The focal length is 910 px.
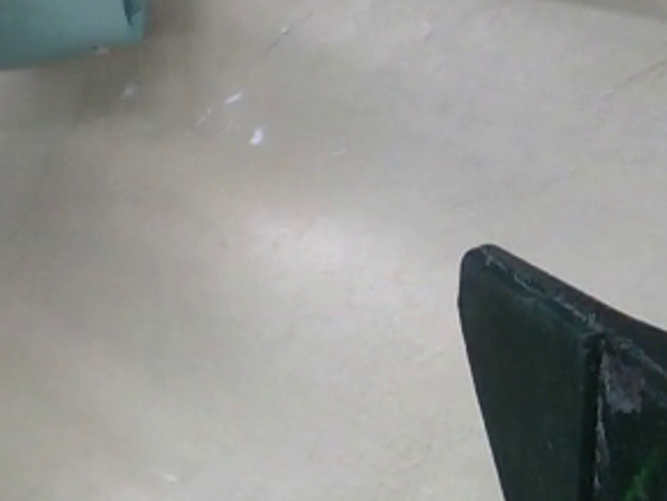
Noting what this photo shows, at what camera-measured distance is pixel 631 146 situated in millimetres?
333

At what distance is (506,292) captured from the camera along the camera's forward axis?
0.133 meters

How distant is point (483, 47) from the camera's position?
35.6 centimetres

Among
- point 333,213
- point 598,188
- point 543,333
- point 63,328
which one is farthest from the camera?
point 63,328

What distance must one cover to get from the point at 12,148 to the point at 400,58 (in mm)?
194

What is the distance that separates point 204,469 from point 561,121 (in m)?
0.191

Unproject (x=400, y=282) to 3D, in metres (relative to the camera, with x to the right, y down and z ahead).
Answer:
(0.024, 0.011, 0.351)

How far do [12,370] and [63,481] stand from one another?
0.185 ft

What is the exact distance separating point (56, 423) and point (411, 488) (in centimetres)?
15.7

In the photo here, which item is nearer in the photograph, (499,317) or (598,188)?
(499,317)

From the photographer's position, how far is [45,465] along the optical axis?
0.389 meters

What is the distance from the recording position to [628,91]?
13.24 inches

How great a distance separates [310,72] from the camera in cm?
37.8

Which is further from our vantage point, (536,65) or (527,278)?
(536,65)

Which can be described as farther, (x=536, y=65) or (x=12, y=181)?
(x=12, y=181)

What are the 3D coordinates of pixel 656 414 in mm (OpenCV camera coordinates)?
(30, 15, 93)

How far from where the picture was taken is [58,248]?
15.98 inches

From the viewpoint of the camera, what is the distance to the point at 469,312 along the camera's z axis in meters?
0.152

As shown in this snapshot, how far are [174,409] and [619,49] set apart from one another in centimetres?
22.0

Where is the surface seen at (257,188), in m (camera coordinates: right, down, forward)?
(-0.032, -0.026, 0.378)

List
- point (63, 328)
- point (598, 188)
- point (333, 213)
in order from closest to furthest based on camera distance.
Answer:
point (598, 188) < point (333, 213) < point (63, 328)

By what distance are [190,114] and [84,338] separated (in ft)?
0.359

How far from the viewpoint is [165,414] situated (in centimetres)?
37.4
